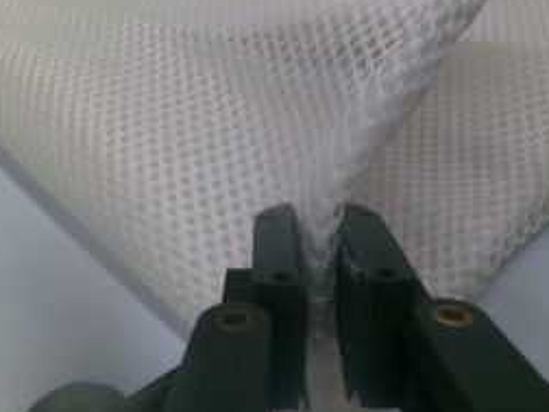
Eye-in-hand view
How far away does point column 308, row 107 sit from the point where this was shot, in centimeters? 15.4 centimeters
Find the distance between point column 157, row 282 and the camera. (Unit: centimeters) 12.1 centimeters
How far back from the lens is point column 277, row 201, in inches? 4.9 inches
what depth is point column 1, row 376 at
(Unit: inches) 5.6 inches
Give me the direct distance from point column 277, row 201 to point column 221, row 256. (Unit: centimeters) 2.2 centimeters
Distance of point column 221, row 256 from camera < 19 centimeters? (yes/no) Yes
